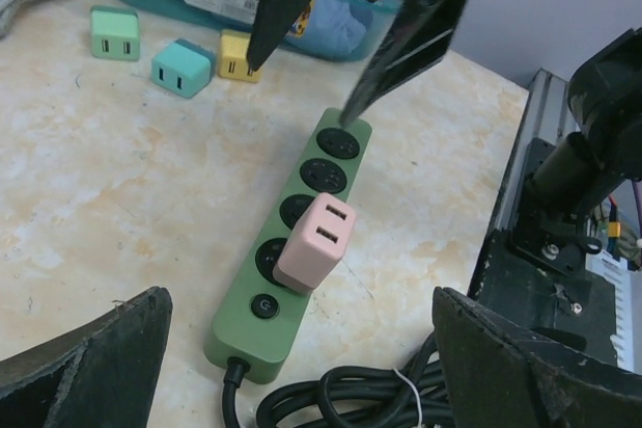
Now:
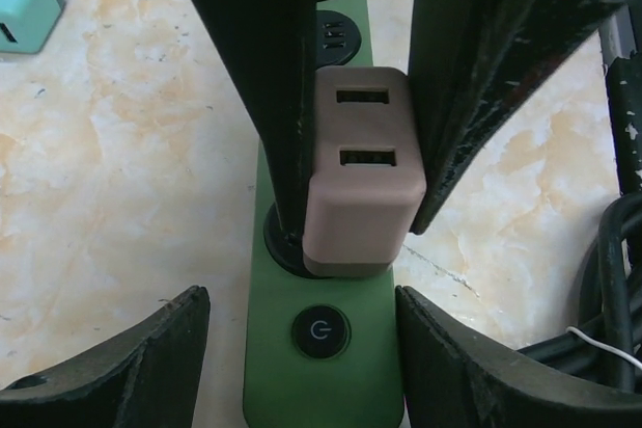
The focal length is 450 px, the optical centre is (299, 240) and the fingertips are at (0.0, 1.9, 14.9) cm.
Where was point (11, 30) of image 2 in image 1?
[182, 83]
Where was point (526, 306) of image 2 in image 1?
[397, 318]
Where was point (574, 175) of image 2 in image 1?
[448, 271]
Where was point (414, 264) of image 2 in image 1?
[349, 276]
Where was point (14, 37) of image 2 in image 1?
[181, 86]
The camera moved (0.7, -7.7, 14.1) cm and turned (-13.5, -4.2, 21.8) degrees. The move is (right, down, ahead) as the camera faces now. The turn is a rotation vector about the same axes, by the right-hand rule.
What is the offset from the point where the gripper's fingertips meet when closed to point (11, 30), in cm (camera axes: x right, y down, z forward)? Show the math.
In image 1: (182, 83)
Lens distortion: small
With the camera's turn undone = (182, 83) rotated by (13.5, 4.2, -21.8) degrees = (131, 15)
Shift in x = 131 - 11 = 120 px
Pixels from centre = 131 - 299 = -168 px
Depth = (focal length * move right - pixels from centre * move ahead) / shift = (450 * 0.7 - (-168) * 14.1) / 120 = (315 - (-2368.8)) / 120 = 2683.8 / 120 = 22.4 cm
Right of the camera ~ -14.6 cm
Down from the camera ~ -10.5 cm
Offset = (right, down, depth) - fingertips = (-14.6, -10.5, 22.4) - (0.0, 1.9, 14.9) = (-14.6, -12.4, 7.5) cm
Between the fingers? no
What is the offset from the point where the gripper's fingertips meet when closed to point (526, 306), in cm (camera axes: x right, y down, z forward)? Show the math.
In image 1: (397, 318)
Lens distortion: small
With the camera's turn undone = (397, 318) rotated by (13.5, 4.2, -21.8) degrees = (434, 165)
Shift in y = 165 - 306 = -141 px
Pixels from centre = 165 - 240 = -75 px
Depth = (focal length * move down - pixels from centre * move ahead) / shift = (450 * (-7.7) - (-75) * 14.1) / (-141) = (-3465 - (-1057.5)) / (-141) = -2407.5 / (-141) = 17.1 cm
Right of the camera = (x - centre x) * depth / focal length = (526 - 299) * 17.1 / 450 = 8.6 cm
Down from the camera = (y - centre y) * depth / focal length = (306 - 240) * 17.1 / 450 = 2.5 cm
Offset = (right, down, depth) - fingertips = (8.6, 2.5, 17.1) - (0.0, 1.9, 14.9) = (8.6, 0.6, 2.2) cm
Between the fingers? no
